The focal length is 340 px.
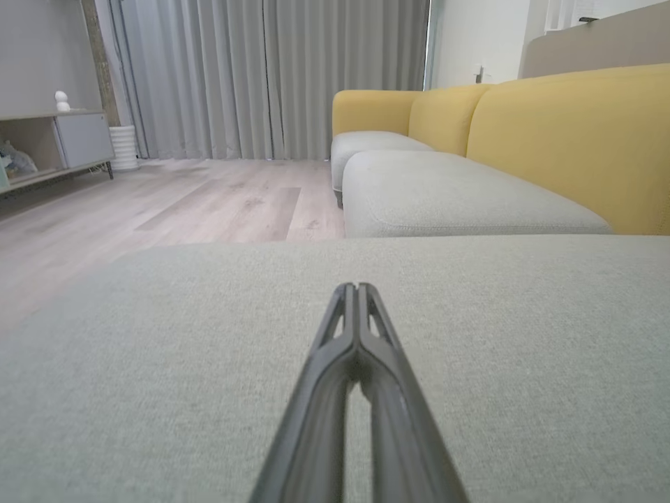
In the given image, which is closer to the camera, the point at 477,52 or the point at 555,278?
the point at 555,278

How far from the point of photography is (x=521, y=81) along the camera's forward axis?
1317 millimetres

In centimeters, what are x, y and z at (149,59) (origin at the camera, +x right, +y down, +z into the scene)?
(-174.9, -181.3, 331.0)

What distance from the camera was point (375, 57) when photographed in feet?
10.940

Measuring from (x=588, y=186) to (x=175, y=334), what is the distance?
100.0 cm

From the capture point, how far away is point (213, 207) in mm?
1981

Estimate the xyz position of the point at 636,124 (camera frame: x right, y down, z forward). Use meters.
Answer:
(0.675, -0.287, 0.716)

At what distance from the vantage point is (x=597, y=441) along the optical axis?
184mm

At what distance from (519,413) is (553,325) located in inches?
4.31

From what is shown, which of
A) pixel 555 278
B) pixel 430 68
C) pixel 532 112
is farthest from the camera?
pixel 430 68

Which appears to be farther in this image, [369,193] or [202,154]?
[202,154]

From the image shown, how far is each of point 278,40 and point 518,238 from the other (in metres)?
3.510

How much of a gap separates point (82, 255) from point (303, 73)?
274.9 cm

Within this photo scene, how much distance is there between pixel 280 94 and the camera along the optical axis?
3.446 metres

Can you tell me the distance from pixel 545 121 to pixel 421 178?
0.480 m

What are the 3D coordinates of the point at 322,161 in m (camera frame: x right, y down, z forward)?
(-0.129, -0.907, 3.498)

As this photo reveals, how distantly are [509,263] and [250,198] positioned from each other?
77.83 inches

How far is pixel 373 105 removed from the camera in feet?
8.893

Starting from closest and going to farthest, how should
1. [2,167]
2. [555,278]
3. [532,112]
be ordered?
[555,278] < [532,112] < [2,167]

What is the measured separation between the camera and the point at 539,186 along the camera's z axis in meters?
1.052

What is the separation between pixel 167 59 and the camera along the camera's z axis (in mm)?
3315

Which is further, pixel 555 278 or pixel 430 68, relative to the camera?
pixel 430 68

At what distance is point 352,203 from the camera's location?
1090 millimetres
